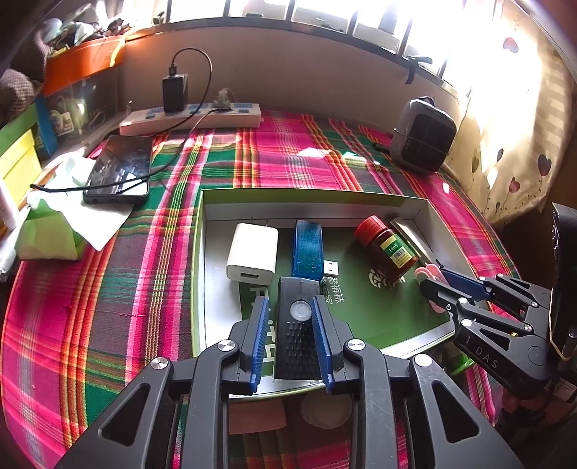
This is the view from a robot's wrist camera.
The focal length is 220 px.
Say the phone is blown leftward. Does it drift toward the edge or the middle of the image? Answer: The edge
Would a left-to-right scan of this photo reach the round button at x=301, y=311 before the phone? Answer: No
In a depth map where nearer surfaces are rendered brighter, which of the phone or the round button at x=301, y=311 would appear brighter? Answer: The round button
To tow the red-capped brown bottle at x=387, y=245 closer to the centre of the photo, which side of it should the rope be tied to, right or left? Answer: Left
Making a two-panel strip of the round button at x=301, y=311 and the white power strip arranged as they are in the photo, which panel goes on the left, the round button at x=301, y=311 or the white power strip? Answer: The white power strip
